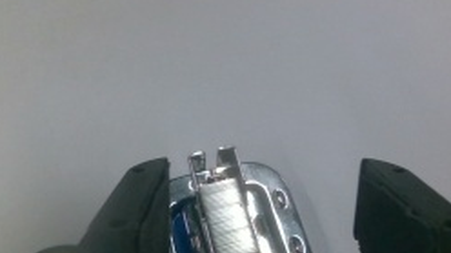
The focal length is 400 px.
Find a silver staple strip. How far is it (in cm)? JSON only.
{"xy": [233, 239], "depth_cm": 11.5}
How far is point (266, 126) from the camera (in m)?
0.169
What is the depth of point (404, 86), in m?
0.180
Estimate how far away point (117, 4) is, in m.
0.195
